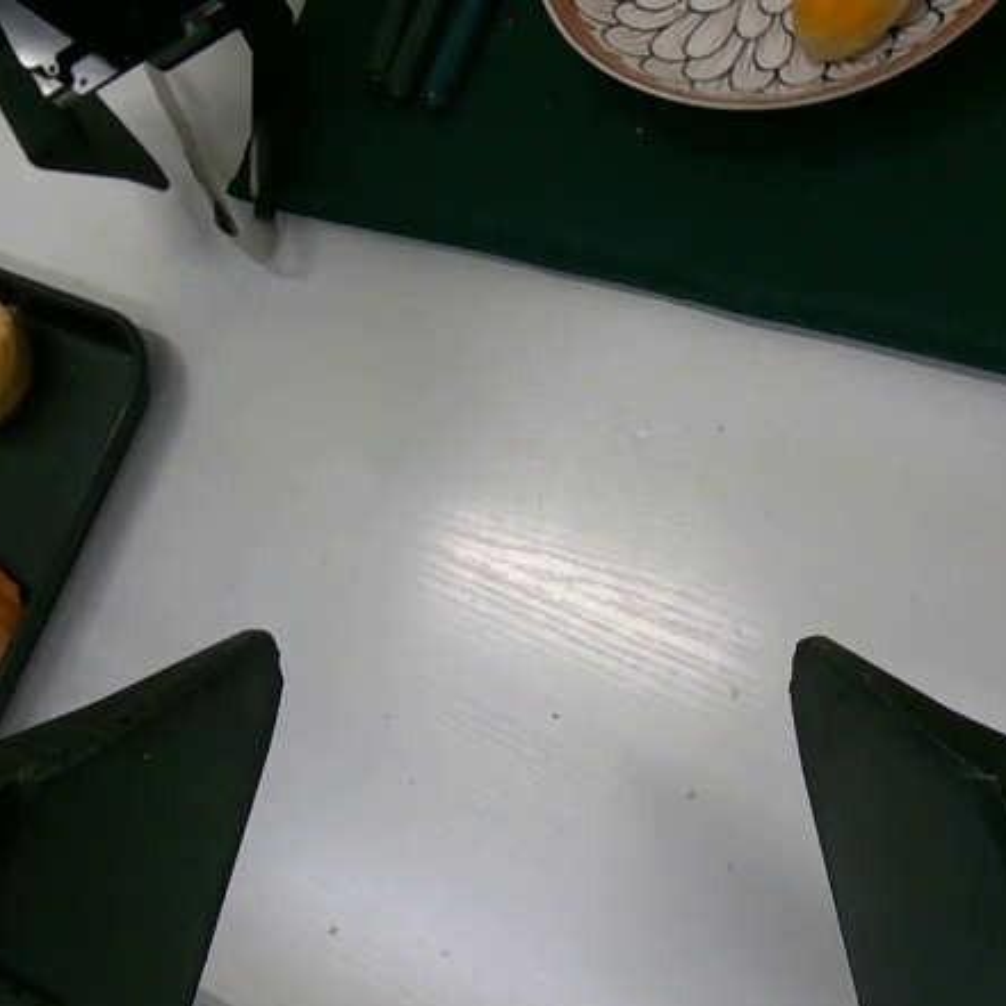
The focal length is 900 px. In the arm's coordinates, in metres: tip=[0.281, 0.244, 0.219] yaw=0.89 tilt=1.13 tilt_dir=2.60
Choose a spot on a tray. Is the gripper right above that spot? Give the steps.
Tray: at (21, 489)
Where the gripper would land: (709, 715)
Error right in the image: about -0.339 m
Error up in the image: about 0.114 m
Image right, in the arm's axes = (cos(yaw), sin(yaw)) = (cos(0.89), sin(0.89)) = (0.629, 0.777)
Image up, in the arm's axes = (-sin(yaw), cos(yaw)) = (-0.777, 0.629)
Move = error right * image right + error up * image up = -0.339 * (0.629, 0.777) + 0.114 * (-0.777, 0.629) = (-0.302, -0.192) m
Goal = tip + move = (0.281, 0.244) + (-0.302, -0.192) = (-0.021, 0.052) m
Length of the move = sqrt((-0.302)^2 + (-0.192)^2) = 0.358 m
Lined up (within 0.02 m)? 0.358 >= 0.02, so no
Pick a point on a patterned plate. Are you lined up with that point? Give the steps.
Patterned plate: at (724, 55)
Where the gripper would land: (709, 715)
Error right in the image: about 0.020 m
Error up in the image: about 0.271 m
Image right, in the arm's axes = (cos(yaw), sin(yaw)) = (cos(0.89), sin(0.89)) = (0.629, 0.777)
Image up, in the arm's axes = (-sin(yaw), cos(yaw)) = (-0.777, 0.629)
Move = error right * image right + error up * image up = 0.020 * (0.629, 0.777) + 0.271 * (-0.777, 0.629) = (-0.198, 0.186) m
Goal = tip + move = (0.281, 0.244) + (-0.198, 0.186) = (0.083, 0.430) m
Length of the move = sqrt((-0.198)^2 + 0.186^2) = 0.272 m
Lined up (within 0.02 m)? 0.272 >= 0.02, so no
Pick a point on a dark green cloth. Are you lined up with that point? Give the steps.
Dark green cloth: at (998, 211)
Where the gripper would land: (709, 715)
Error right in the image: about 0.118 m
Error up in the image: about 0.185 m
Image right, in the arm's axes = (cos(yaw), sin(yaw)) = (cos(0.89), sin(0.89)) = (0.629, 0.777)
Image up, in the arm's axes = (-sin(yaw), cos(yaw)) = (-0.777, 0.629)
Move = error right * image right + error up * image up = 0.118 * (0.629, 0.777) + 0.185 * (-0.777, 0.629) = (-0.070, 0.208) m
Goal = tip + move = (0.281, 0.244) + (-0.070, 0.208) = (0.211, 0.452) m
Length of the move = sqrt((-0.070)^2 + 0.208^2) = 0.219 m
Lined up (within 0.02 m)? 0.219 >= 0.02, so no
